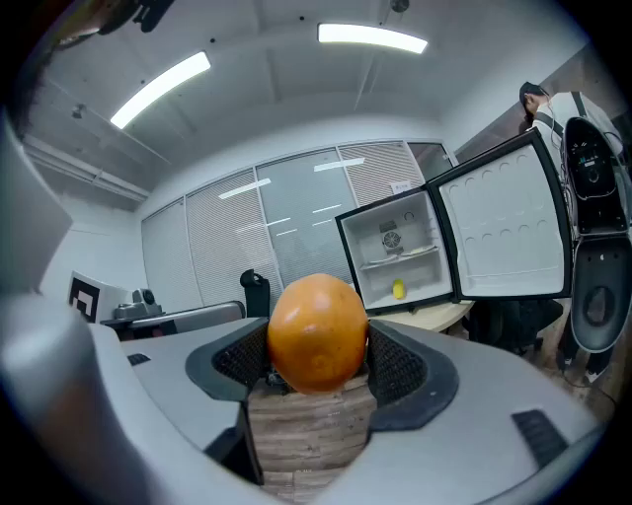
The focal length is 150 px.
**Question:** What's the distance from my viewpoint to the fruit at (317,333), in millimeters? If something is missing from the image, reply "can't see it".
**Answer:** 70 mm

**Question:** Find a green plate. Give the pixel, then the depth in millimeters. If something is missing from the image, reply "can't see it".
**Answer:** can't see it

